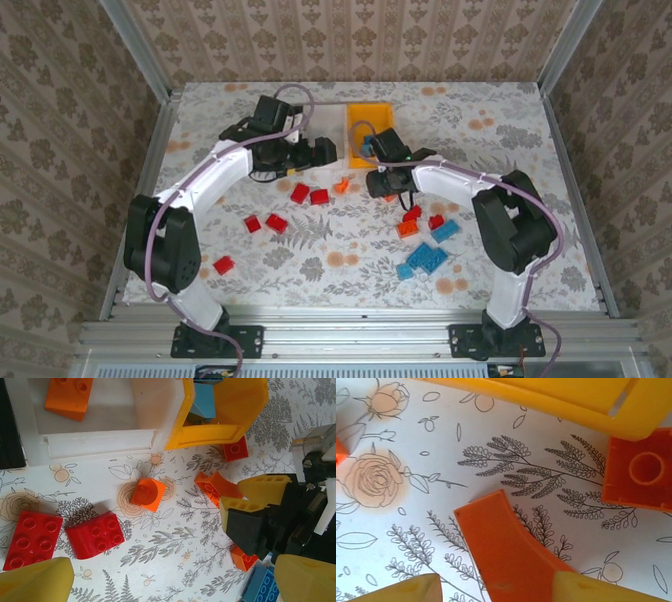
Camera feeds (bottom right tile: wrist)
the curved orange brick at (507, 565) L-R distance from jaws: 0.3 centimeters to the right
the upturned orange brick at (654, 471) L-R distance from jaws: 6.2 centimeters to the right
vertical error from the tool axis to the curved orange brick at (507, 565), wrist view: 0.4 centimeters up
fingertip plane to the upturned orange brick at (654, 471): 3.0 centimeters
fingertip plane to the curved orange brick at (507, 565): 0.5 centimeters
